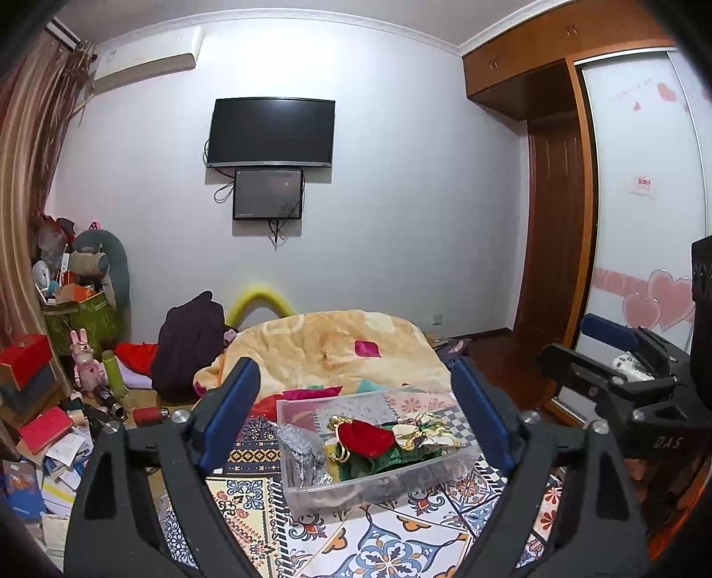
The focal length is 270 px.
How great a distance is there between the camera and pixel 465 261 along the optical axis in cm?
200.9

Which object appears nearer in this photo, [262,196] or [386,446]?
[386,446]

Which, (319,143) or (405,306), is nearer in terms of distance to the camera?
(319,143)

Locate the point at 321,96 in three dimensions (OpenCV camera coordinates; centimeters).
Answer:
(-21.8, -120.3, 141.0)

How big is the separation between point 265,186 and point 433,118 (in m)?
1.272

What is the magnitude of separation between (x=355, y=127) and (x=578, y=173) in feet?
5.588

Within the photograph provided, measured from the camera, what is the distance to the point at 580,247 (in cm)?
151.0

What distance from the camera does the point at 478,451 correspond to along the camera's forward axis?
28.3 cm

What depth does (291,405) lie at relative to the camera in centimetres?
36.5

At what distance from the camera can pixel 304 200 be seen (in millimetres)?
1555

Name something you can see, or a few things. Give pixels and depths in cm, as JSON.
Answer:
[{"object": "dark garment", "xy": [189, 343], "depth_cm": 77.7}, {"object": "yellow fleece blanket", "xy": [338, 347], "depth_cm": 87.5}, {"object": "red velvet pouch", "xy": [367, 438], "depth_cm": 28.8}, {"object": "floral scrunchie", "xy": [423, 434], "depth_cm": 28.3}, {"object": "green cloth", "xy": [370, 465], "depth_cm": 26.8}, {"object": "TV", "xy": [272, 134], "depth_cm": 133.3}]

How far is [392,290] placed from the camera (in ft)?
6.141

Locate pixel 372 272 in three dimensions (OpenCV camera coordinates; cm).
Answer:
(10.6, -9.5, 179.6)

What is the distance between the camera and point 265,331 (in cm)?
90.8

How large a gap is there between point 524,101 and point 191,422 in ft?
8.127

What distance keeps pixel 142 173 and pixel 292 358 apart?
1.488m

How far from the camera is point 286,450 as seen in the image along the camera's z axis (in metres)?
0.268

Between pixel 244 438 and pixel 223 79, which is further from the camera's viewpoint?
pixel 223 79
